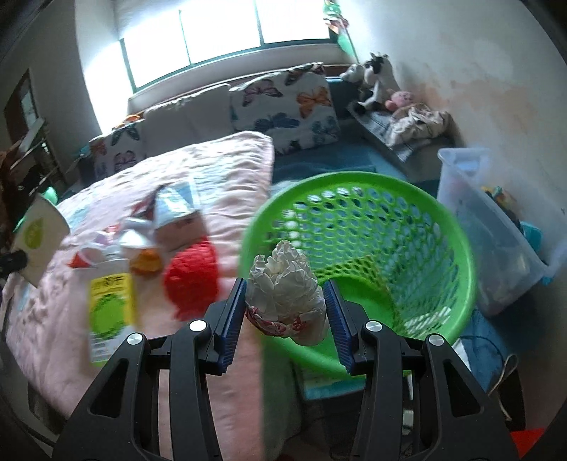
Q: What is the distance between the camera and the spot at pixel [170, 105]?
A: In camera coordinates, the spot at pixel [170, 105] has a depth of 40.1 inches.
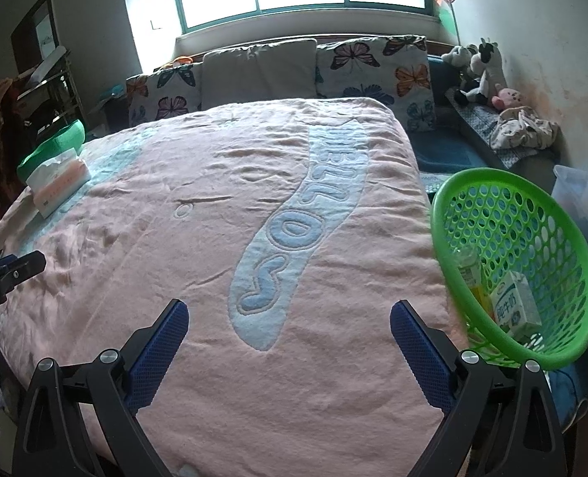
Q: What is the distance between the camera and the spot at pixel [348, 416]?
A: In camera coordinates, the spot at pixel [348, 416] has a depth of 5.3 inches.
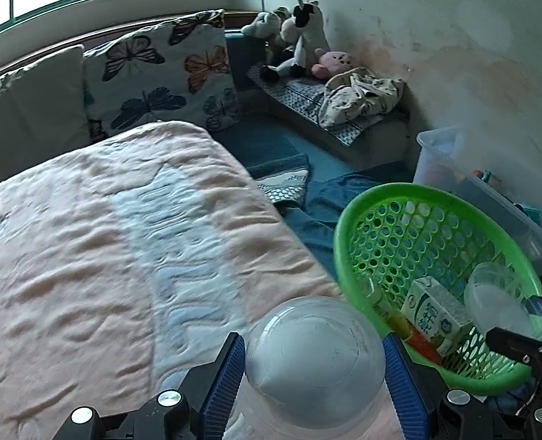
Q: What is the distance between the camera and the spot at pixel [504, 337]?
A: In camera coordinates, the spot at pixel [504, 337] has a depth of 6.0 inches.
